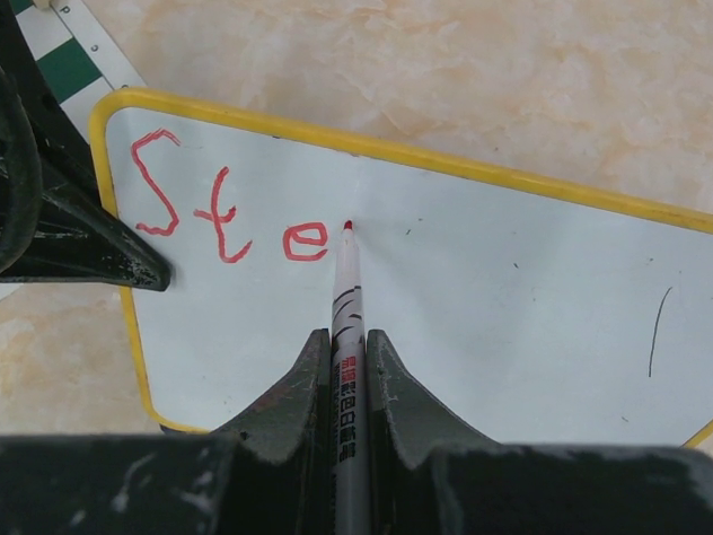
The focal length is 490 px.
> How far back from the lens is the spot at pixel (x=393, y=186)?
The spot at pixel (x=393, y=186) appears at a camera distance of 18.0 cm.
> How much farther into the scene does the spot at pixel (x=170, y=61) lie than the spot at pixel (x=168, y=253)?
In this image, the spot at pixel (x=170, y=61) is behind the spot at pixel (x=168, y=253) by roughly 14.4 cm.
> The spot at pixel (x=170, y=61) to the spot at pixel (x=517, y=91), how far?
Taking depth into account, the spot at pixel (x=170, y=61) and the spot at pixel (x=517, y=91) are 25.4 cm apart.
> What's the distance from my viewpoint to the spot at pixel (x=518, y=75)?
The range from the camera to the spot at pixel (x=518, y=75) is 35.9 cm.
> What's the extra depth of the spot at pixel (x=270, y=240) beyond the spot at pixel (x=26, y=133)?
The front-to-back separation from the spot at pixel (x=26, y=133) back to the spot at pixel (x=270, y=240) is 7.1 cm.
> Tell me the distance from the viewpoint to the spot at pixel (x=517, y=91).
From the viewpoint of this photo, the spot at pixel (x=517, y=91) is 35.8 cm away.
